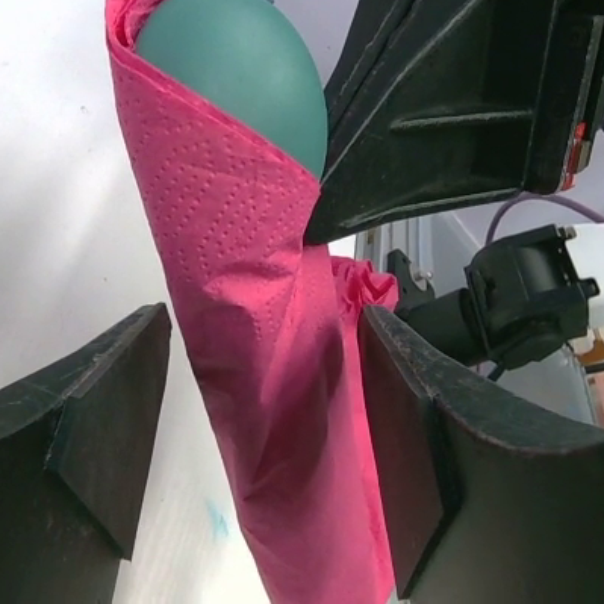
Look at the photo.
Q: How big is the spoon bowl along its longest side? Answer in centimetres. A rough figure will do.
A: approx. 4 cm
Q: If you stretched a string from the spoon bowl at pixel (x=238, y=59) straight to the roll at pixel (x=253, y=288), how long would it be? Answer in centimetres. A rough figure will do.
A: approx. 4 cm
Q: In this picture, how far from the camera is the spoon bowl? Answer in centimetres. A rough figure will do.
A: approx. 10 cm
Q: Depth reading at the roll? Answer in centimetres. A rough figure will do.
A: approx. 11 cm
